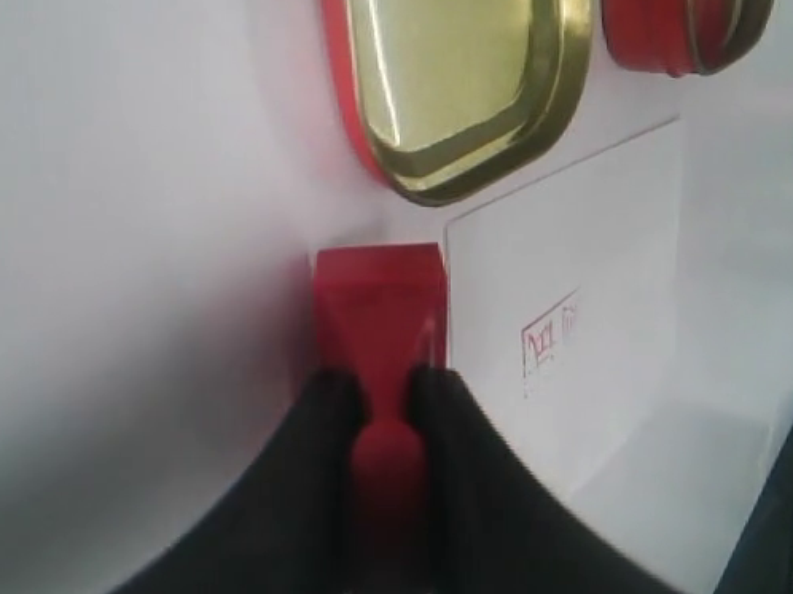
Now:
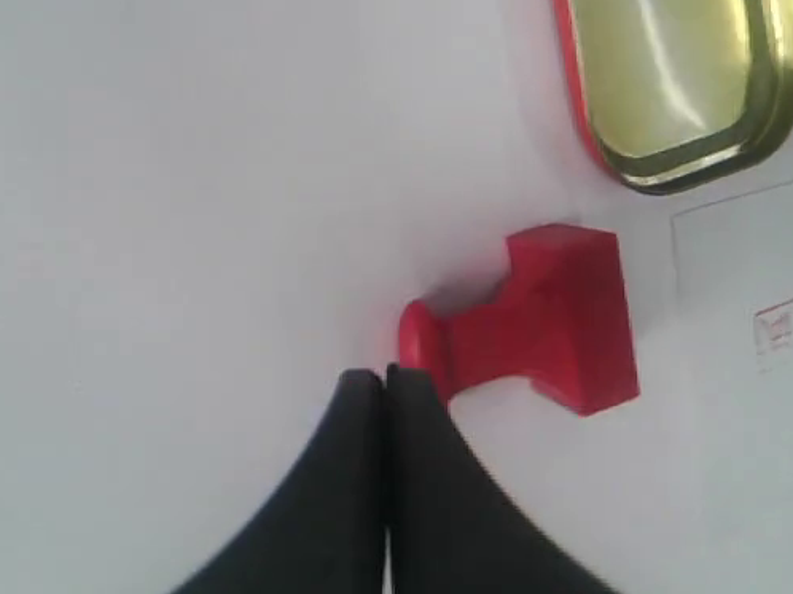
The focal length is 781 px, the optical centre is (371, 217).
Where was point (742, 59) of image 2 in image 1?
[523, 20]
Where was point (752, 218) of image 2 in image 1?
[524, 217]
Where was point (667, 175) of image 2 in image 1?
[442, 176]
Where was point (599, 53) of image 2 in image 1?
[362, 2]
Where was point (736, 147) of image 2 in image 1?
[512, 134]
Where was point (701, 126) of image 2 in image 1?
[474, 112]
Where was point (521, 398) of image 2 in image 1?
hidden
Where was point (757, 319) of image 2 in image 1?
[524, 335]
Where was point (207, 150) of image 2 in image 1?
out of view
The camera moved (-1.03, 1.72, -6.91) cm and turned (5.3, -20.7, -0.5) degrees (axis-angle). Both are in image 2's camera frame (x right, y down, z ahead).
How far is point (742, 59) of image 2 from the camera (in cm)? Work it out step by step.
Same point in image 1: (523, 20)
Lens distortion: small
Corrected for the turn = (523, 20) rotated by (-5.3, 20.7, 0.5) degrees = (848, 75)
Shift in x = 848 - 742 = 106 px
Pixels from centre = 848 - 371 = 477 px
Depth = (focal length * move right - pixels from centre * move ahead) / shift = (781 * (-1.03) - 477 * (-6.91)) / 106 = (-804.43 - (-3296.07)) / 106 = 2491.64 / 106 = 23.5 cm
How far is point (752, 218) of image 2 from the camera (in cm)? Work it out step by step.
Same point in image 1: (524, 217)
Lens distortion: small
Corrected for the turn = (524, 217) rotated by (-5.3, 20.7, 0.5) degrees = (856, 299)
Shift in x = 856 - 752 = 104 px
Pixels from centre = 856 - 371 = 485 px
Depth = (focal length * move right - pixels from centre * move ahead) / shift = (781 * (-1.03) - 485 * (-6.91)) / 104 = (-804.43 - (-3351.35)) / 104 = 2546.92 / 104 = 24.5 cm
